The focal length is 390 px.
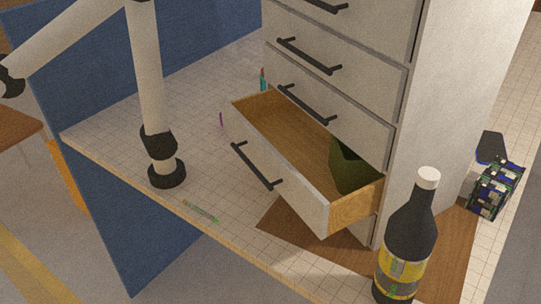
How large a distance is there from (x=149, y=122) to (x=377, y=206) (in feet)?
1.68

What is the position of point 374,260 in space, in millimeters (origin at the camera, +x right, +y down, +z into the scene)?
(210, 219, 783)

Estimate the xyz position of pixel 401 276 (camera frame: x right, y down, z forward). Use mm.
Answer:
(213, 202, 632)

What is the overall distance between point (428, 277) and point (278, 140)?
16.64 inches

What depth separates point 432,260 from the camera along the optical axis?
780 millimetres

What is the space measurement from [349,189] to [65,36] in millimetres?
624

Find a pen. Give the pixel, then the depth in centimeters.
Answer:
(200,211), 88.8 centimeters

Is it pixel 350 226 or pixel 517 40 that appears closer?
pixel 517 40

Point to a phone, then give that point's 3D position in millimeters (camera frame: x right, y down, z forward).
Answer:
[490,147], at (587, -12, 1039)

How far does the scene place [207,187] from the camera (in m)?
0.96

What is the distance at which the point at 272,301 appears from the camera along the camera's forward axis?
169.1cm

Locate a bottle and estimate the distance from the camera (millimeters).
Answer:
(407, 243), 584 millimeters

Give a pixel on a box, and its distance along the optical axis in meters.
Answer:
(494, 188), 0.819 meters

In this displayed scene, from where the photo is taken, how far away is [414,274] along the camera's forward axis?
2.052 ft

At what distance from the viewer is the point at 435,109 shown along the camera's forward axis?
24.62 inches

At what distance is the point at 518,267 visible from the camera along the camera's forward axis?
179.0cm

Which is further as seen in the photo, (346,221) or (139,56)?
(139,56)

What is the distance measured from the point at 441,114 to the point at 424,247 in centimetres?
22.1

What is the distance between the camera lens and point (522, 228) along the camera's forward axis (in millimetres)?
1968

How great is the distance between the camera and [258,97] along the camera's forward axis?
944mm

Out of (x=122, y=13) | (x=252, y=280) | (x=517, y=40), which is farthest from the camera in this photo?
(x=252, y=280)
